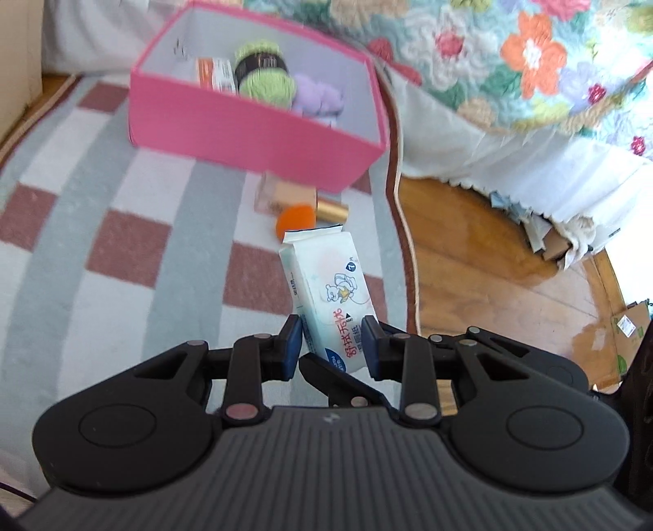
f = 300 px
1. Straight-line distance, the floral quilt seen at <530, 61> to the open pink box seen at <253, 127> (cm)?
approx 44.8 centimeters
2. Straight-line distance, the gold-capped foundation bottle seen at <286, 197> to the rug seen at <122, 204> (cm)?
approx 17.5 centimeters
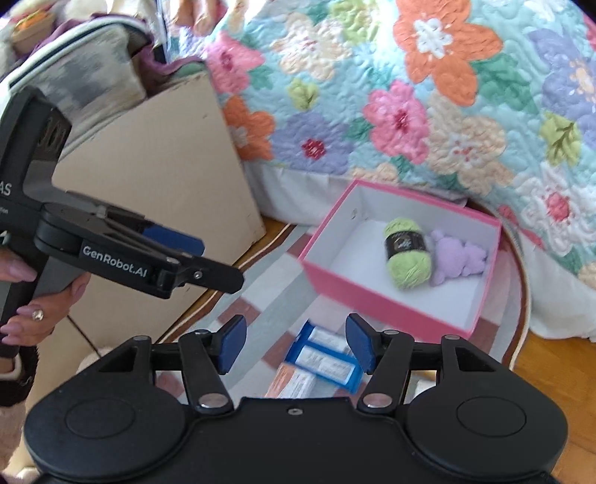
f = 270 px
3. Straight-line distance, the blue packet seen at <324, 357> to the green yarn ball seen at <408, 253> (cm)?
approx 21.5 centimeters
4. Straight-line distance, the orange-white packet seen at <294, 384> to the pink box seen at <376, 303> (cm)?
approx 16.8 centimeters
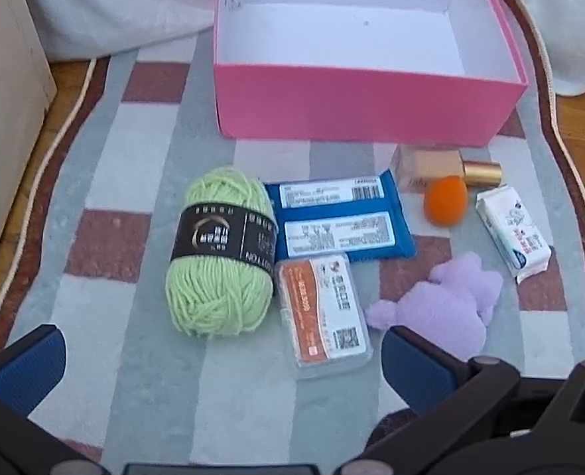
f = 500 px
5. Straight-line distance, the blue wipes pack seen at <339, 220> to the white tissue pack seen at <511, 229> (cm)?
approx 16.4 centimeters
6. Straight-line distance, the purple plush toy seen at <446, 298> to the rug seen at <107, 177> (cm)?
approx 31.7 centimeters
